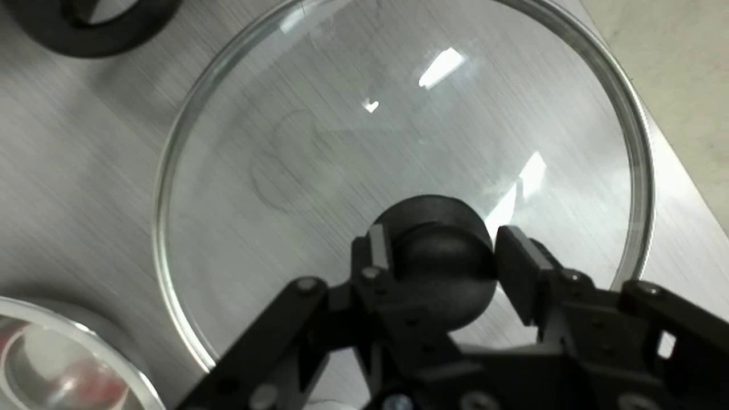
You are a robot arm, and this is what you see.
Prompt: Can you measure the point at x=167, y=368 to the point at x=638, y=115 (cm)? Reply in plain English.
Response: The distance from the point at x=167, y=368 to the point at x=638, y=115 is 34.1 cm.

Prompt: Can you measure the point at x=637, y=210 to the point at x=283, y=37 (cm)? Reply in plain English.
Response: The distance from the point at x=637, y=210 to the point at x=283, y=37 is 22.4 cm.

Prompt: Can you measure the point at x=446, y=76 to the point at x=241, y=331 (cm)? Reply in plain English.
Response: The distance from the point at x=446, y=76 to the point at x=241, y=331 is 23.1 cm.

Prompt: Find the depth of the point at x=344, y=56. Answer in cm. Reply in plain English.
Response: The camera's distance to the point at x=344, y=56 comes out to 26.4 cm.

